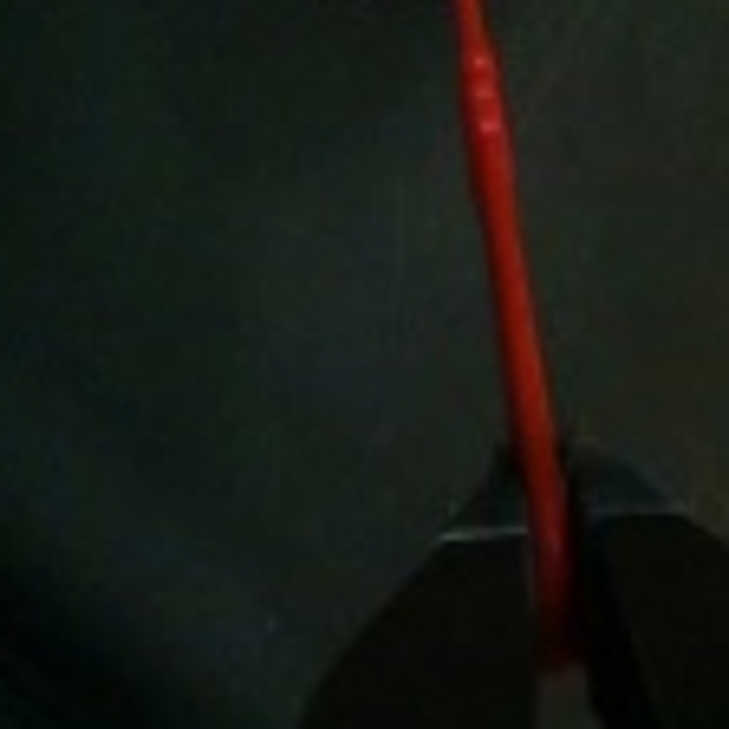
The photo places the surface at <48, 198> at a depth of 40.6 cm.
Looking through the camera, the surface at <218, 471> is about 42.3 cm away.
The range from the camera to the surface at <22, 289> is 41.2 cm.
In camera coordinates, the surface at <192, 654> has a depth of 43.6 cm.
The surface at <224, 602> is at a depth of 43.3 cm.
From where the picture was taken, the surface at <322, 263> is about 40.9 cm away.
